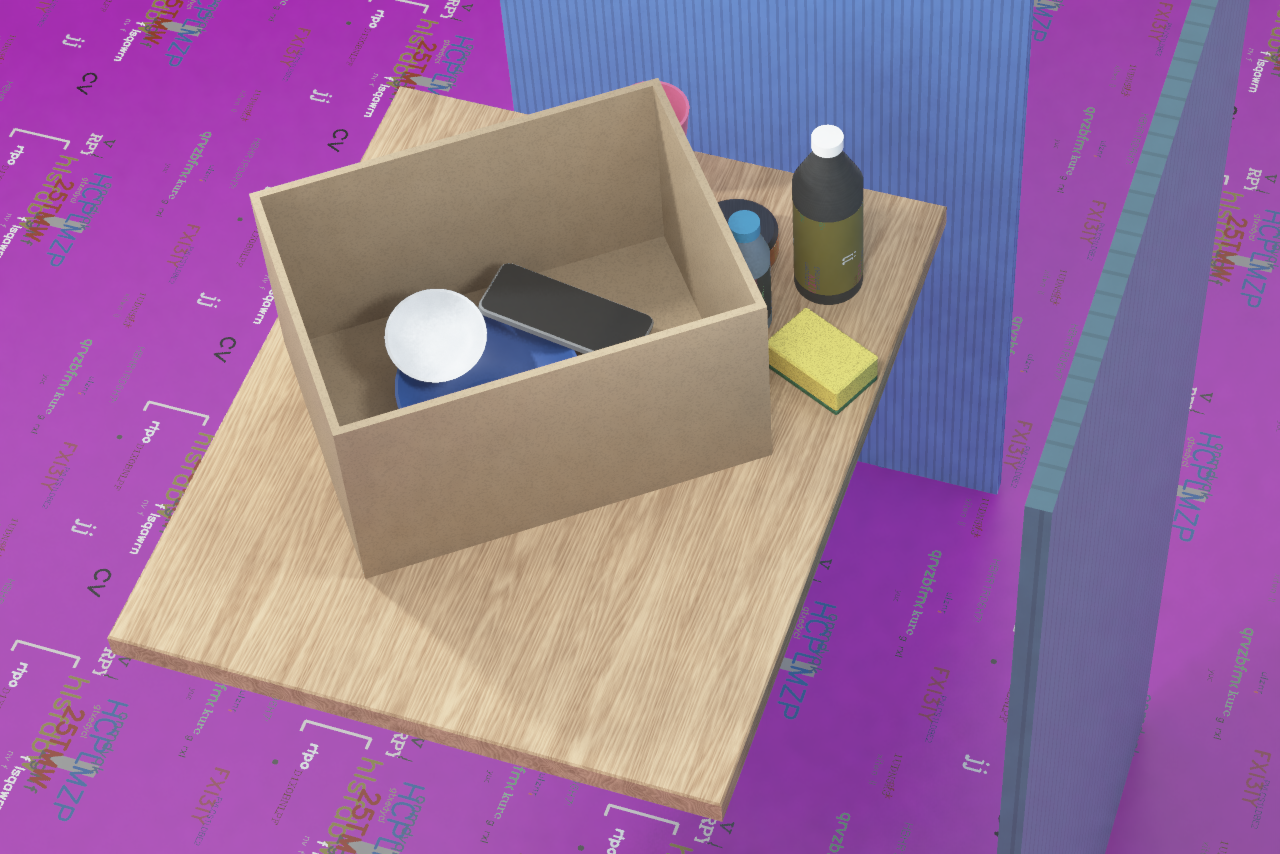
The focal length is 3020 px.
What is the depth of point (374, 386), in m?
2.927
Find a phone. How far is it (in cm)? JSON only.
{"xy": [560, 311], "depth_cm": 289.9}
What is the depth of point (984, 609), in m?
3.772
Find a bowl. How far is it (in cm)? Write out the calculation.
Pixel: (435, 335)
Opposite edges: (385, 335), (486, 335)
Size in the image = 486 - 385 = 101 px
True size ≈ 9.6 cm
Depth = focal length × true size / size in the image = 3020 × 9.6 / 101 = 287.0 cm
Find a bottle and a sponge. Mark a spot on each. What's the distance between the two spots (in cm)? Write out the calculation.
Bottle: at (828, 221), depth ≈ 286.1 cm
Sponge: at (822, 361), depth ≈ 287.4 cm
Gap in the image plane ≈ 13.2 cm
Depth gap = 287.4 - 286.1 = 1.3 cm
Straight-line distance = √(gap in the image plane² + depth gap²) = √(13.2² + 1.3²) = 13.3 cm
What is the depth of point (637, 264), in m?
3.002
